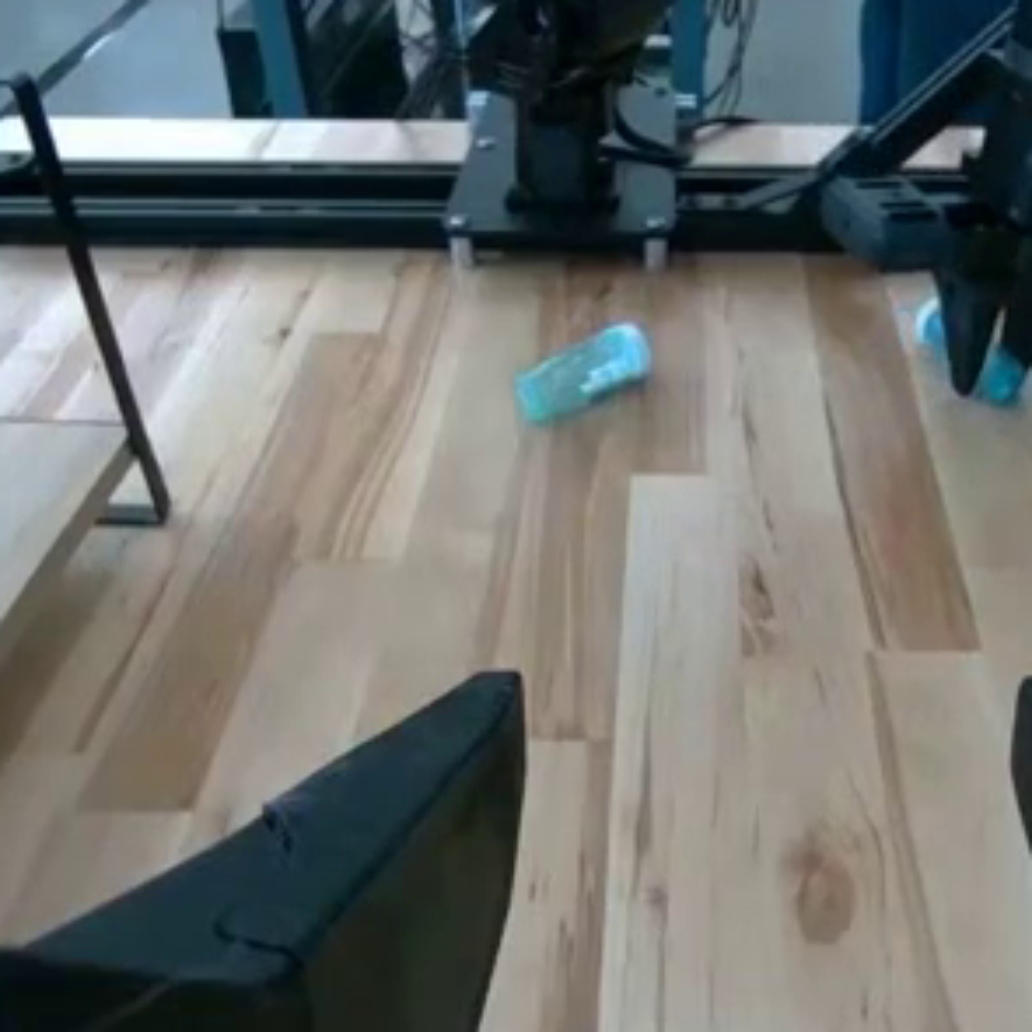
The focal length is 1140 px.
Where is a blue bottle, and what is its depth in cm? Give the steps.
Location: (599, 365)
Edge pixels: (523, 404), (645, 343)
Apparent span = √((645 - 523)² + (404 - 343)²) = 136 px
Real span ≈ 6.3 cm
Distance from the camera = focal length × real span / apparent span = 1140 × 6.3 / 136 = 52.8 cm
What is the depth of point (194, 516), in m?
0.46
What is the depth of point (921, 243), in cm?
48.0
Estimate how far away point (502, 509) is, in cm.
47.0
